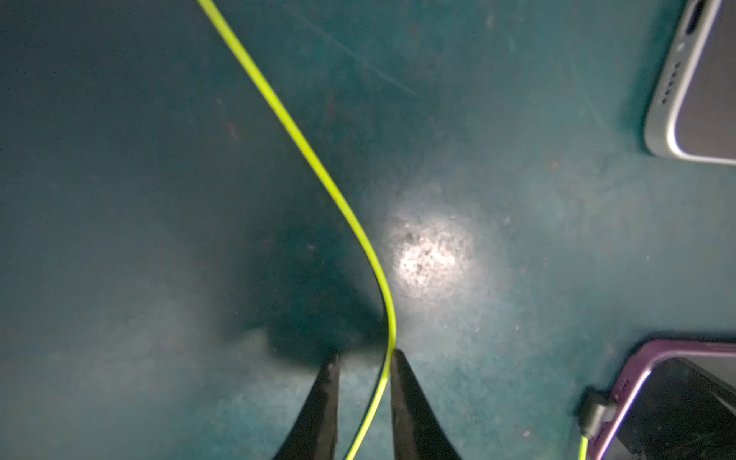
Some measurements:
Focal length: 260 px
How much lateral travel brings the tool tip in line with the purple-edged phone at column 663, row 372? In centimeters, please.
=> right 13.5 centimeters
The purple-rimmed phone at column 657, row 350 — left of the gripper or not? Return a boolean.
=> false
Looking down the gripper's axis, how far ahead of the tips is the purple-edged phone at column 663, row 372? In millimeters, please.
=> 13 millimeters
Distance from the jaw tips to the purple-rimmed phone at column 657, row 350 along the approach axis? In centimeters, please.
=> 1.4 centimeters
